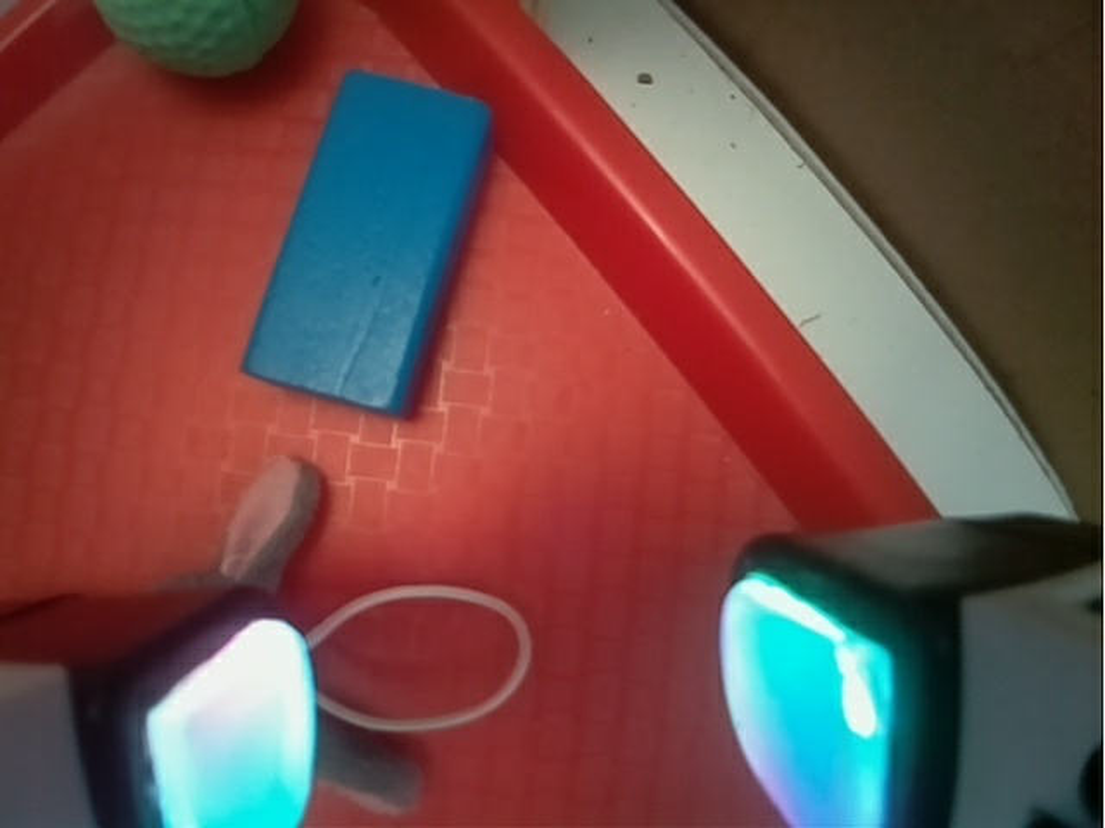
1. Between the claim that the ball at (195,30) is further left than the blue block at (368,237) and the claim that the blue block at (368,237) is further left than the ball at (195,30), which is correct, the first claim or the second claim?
The first claim
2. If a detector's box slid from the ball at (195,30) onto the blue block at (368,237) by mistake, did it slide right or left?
Right
